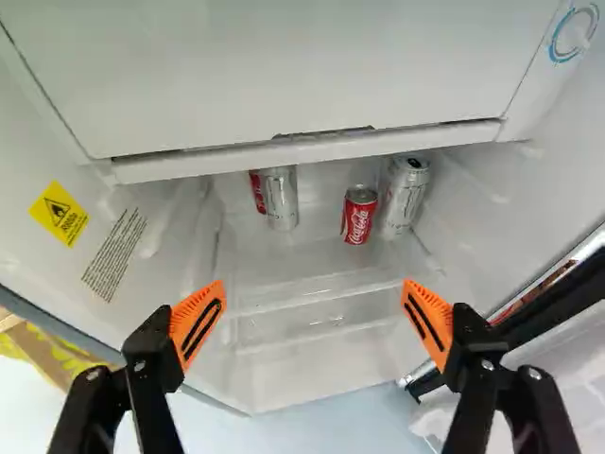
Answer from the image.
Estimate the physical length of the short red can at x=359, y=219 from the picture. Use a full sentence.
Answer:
Based on the photo, the length of the short red can at x=359, y=219 is estimated at 10.8 cm.
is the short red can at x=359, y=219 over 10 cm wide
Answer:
nope
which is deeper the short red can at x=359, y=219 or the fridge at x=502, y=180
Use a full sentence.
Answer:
Of the two, the short red can at x=359, y=219 and the fridge at x=502, y=180, the farther is the short red can.
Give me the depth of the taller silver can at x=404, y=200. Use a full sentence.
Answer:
In this image, the depth of the taller silver can at x=404, y=200 is roughly 36.6 cm.
